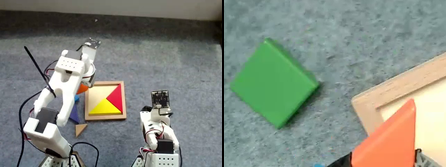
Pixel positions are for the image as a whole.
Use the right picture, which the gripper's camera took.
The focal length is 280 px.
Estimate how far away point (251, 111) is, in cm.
16.6
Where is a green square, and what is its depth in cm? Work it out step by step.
Pixel: (274, 83)
Edges: (247, 60), (300, 107)
Size in the image = sqrt((300 - 247)^2 + (107 - 60)^2) = 71 px
Real size ≈ 3.6 cm
Distance = focal length * real size / size in the image = 280 * 3.6 / 71 = 14.2 cm
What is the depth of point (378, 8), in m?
0.144
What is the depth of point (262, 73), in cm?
14.8
